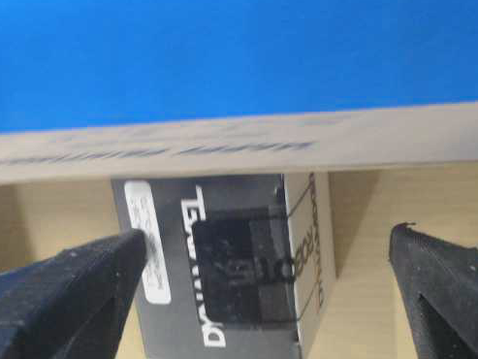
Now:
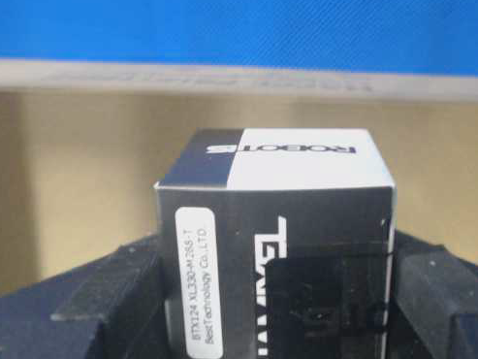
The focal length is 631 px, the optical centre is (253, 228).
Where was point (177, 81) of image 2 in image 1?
[74, 166]
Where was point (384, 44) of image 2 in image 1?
[342, 70]
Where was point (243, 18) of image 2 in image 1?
[182, 65]
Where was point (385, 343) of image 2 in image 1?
moved
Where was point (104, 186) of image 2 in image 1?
hidden
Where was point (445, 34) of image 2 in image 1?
[414, 49]
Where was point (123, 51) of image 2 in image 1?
[71, 116]
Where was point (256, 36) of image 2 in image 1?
[199, 81]
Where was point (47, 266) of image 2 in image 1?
hidden
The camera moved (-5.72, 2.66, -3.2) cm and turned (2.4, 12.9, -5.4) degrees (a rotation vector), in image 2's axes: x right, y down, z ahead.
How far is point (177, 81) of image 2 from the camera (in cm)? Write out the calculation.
In image 1: (74, 166)
Lens distortion: small
With the camera's turn undone = (74, 166) rotated by (-2.4, -12.9, 5.4) degrees = (-85, 163)
Parallax in x = -85 − 177 = -262 px
Pixels from centre = -85 − 253 = -338 px
Depth = (focal length × move right − pixels from centre × move ahead) / parallax = (631 × (-5.72) − (-338) × (-3.2)) / (-262) = (-3609.32 − 1081.6) / (-262) = -4690.92 / (-262) = 17.9 cm
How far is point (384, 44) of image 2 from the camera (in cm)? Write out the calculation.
In image 1: (342, 70)
Lens distortion: small
With the camera's turn undone = (342, 70) rotated by (-2.4, -12.9, 5.4) degrees = (212, 101)
Parallax in x = 212 − 384 = -172 px
Pixels from centre = 212 − 253 = -41 px
Depth = (focal length × move right − pixels from centre × move ahead) / parallax = (631 × (-5.72) − (-41) × (-3.2)) / (-172) = (-3609.32 − 131.2) / (-172) = -3740.52 / (-172) = 21.7 cm
